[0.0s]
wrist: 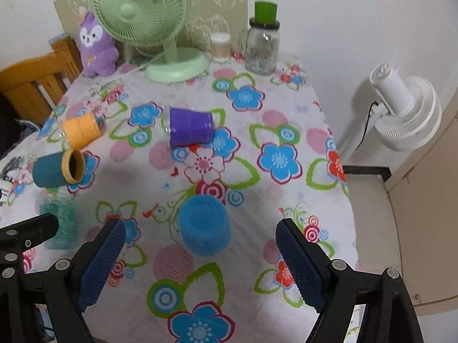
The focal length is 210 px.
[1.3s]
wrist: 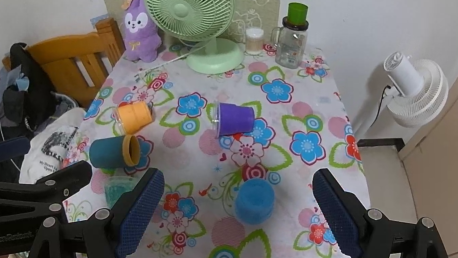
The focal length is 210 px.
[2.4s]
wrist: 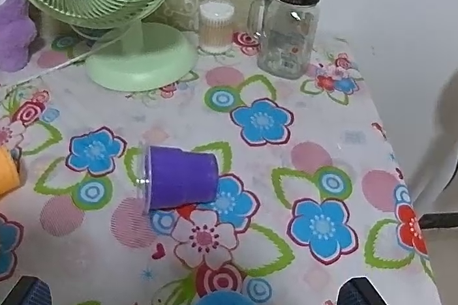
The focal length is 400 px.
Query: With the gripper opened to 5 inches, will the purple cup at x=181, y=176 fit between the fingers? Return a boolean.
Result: True
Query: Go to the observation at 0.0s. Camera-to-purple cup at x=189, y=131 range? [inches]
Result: Its depth is about 13.4 inches.
